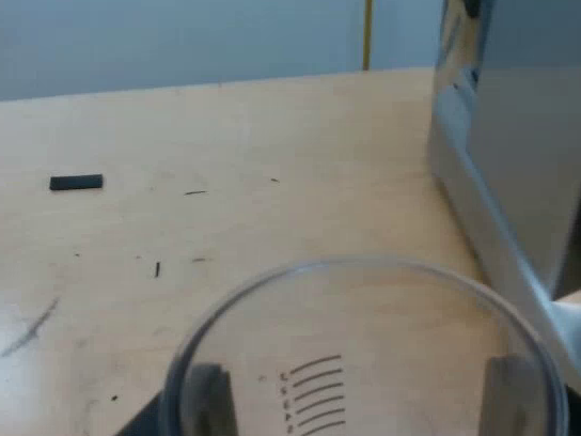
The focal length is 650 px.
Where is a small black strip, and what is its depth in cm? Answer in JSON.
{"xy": [77, 183], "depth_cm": 40.4}
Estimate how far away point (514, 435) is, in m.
0.10
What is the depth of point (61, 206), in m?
0.39
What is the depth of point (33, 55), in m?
0.89
